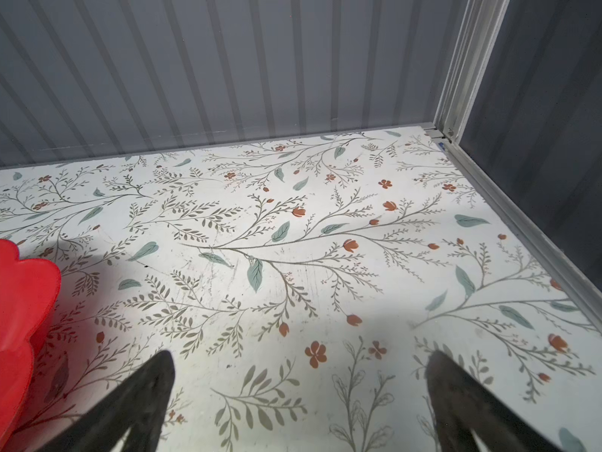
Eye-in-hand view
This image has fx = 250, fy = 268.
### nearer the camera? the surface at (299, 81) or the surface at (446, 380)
Looks like the surface at (446, 380).

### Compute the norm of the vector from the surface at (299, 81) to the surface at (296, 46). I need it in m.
Estimated: 0.046 m.

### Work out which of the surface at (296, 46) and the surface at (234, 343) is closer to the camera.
Pretty sure it's the surface at (234, 343).

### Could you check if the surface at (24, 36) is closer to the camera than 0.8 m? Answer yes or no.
Yes

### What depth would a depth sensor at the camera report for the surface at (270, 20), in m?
0.350 m.

